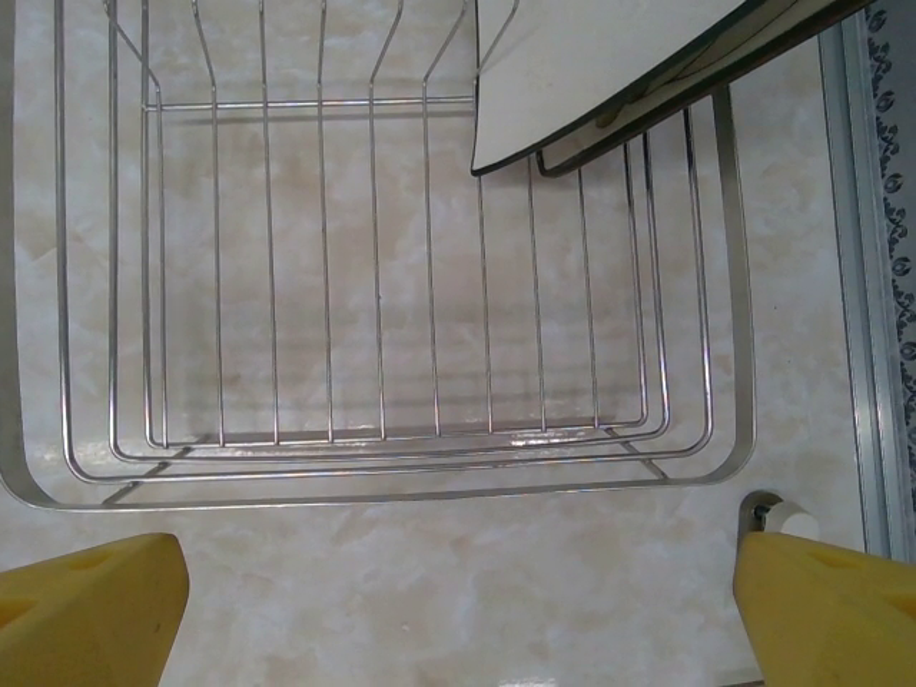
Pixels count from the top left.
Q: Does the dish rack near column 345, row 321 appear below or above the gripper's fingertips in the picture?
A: above
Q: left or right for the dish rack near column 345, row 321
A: left
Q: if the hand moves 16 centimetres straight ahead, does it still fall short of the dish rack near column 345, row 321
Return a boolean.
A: true
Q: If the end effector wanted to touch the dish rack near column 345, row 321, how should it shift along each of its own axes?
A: left by 6.8 centimetres, down by 6.1 centimetres, forward by 24.7 centimetres
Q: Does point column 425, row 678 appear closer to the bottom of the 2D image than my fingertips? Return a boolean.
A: true
